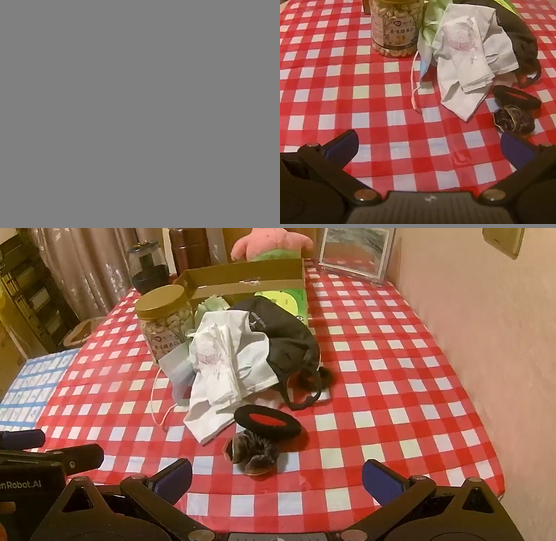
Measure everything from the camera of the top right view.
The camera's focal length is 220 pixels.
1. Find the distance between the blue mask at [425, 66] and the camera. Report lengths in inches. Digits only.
13.4
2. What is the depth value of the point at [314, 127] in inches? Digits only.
12.4
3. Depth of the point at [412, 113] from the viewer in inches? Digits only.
13.4
